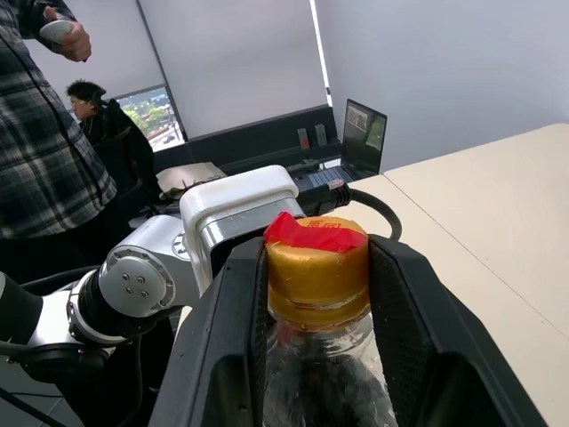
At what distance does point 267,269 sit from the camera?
0.091 meters

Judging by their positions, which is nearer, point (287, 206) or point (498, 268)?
point (287, 206)

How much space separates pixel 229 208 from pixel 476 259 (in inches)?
15.31

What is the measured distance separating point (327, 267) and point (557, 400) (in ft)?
0.972

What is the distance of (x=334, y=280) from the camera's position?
87 millimetres

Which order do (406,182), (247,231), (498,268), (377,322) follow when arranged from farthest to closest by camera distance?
(406,182)
(498,268)
(247,231)
(377,322)

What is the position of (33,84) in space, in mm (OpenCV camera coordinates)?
(-537, -284, 767)

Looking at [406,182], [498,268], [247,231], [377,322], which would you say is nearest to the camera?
[377,322]

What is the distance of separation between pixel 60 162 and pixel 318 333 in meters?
0.881

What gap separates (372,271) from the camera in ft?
0.298

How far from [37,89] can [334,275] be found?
925mm

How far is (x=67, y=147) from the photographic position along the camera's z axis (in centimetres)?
81.3

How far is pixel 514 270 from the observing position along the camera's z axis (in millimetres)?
383

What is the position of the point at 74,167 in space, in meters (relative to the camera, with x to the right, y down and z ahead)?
(-0.480, -0.108, 0.824)

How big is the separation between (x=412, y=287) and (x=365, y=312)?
1.14 inches

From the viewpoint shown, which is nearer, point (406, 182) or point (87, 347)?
point (87, 347)

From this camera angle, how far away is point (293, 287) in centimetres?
8.9

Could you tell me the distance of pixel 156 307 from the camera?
0.806ft

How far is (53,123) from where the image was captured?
2.601 ft

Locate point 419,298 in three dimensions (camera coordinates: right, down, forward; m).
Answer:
(0.027, 0.016, 0.066)

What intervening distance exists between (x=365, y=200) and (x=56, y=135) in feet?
2.738

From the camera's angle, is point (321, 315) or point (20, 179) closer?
point (321, 315)

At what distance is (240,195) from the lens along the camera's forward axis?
0.132m
